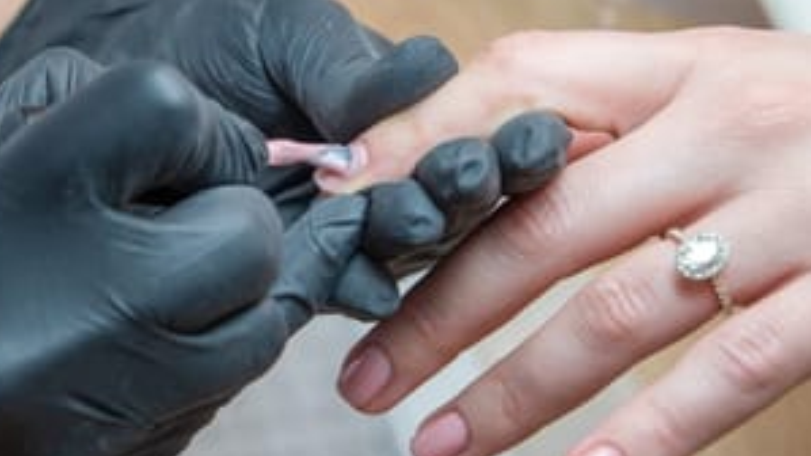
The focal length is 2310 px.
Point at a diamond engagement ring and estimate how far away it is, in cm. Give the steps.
Location: (703, 261)
Edge pixels: (679, 229), (733, 308)
Size in pixels = √((733 − 679)² + (308 − 229)²) = 96 px
Physical size ≈ 1.9 cm
Depth = focal length × physical size / size in pixels = 2310 × 1.9 / 96 = 45.7 cm
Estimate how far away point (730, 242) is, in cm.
45.8
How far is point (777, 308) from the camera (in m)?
0.449
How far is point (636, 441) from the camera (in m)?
0.453
